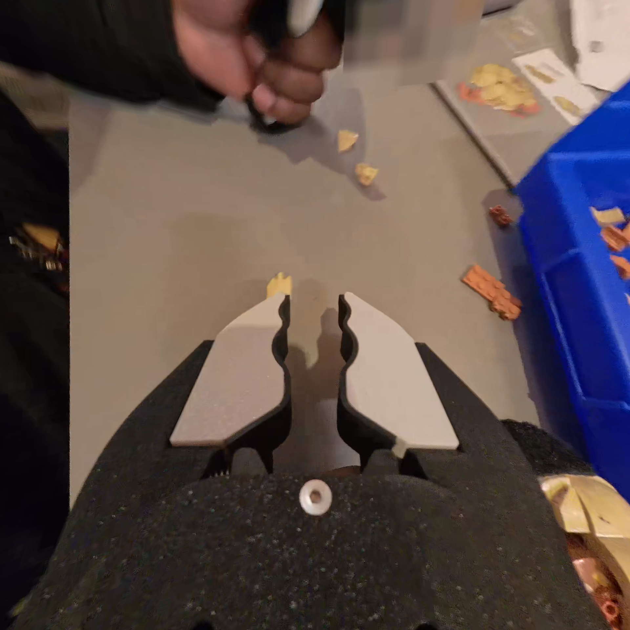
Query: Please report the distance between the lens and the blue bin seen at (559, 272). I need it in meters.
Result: 0.147 meters
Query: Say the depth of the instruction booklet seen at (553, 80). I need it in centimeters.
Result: 23.7 centimeters
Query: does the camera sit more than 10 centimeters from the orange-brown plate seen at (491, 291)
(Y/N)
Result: Y
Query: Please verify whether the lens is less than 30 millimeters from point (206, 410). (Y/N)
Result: N
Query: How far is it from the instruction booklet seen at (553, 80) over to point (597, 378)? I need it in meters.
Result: 0.275 meters
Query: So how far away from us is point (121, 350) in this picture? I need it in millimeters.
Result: 170 millimeters
